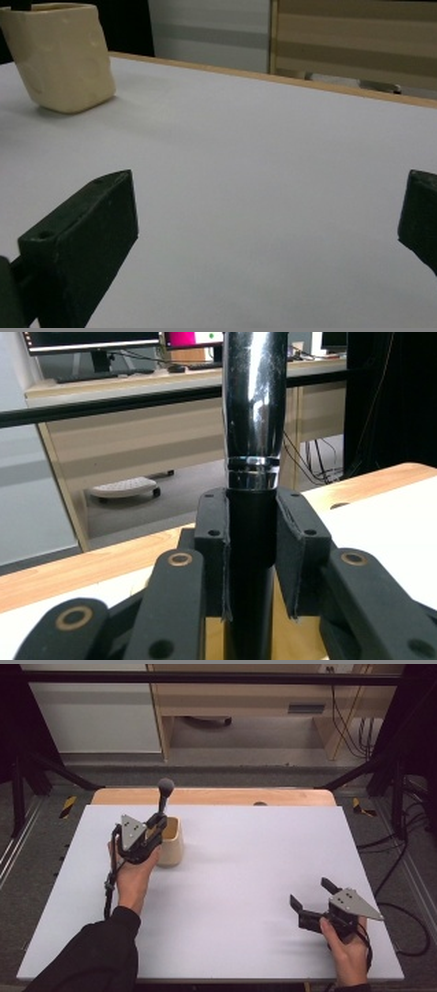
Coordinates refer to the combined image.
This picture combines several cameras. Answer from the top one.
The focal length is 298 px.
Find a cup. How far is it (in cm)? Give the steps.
Position in the image: (57, 57)
Endpoints: (16, 65), (105, 43)
Size in pixels = sqrt((105 - 16)^2 + (65 - 43)^2) = 92 px
Actual size: about 10.0 cm
Depth = focal length * actual size / size in pixels = 298 * 10.0 / 92 = 32.4 cm
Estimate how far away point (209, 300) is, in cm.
15.4
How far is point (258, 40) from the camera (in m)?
1.479
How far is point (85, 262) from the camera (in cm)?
6.8
